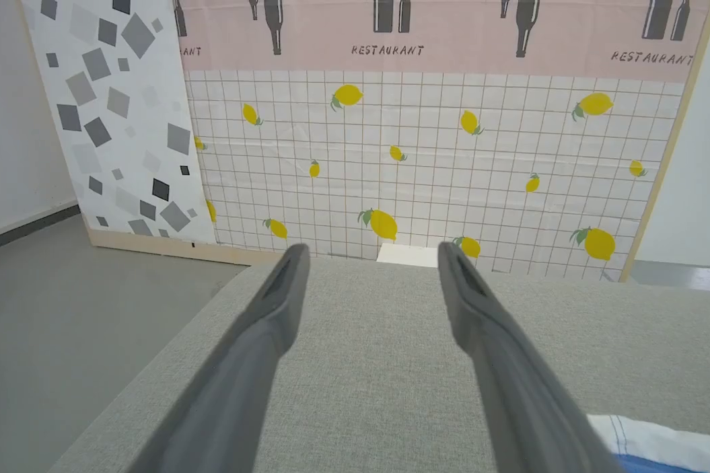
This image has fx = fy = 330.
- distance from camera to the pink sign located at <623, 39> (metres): 0.699
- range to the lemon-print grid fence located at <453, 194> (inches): 35.8
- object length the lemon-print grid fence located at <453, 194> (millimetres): 1238
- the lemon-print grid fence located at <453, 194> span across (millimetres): 463
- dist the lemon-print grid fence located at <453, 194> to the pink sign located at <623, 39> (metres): 0.498
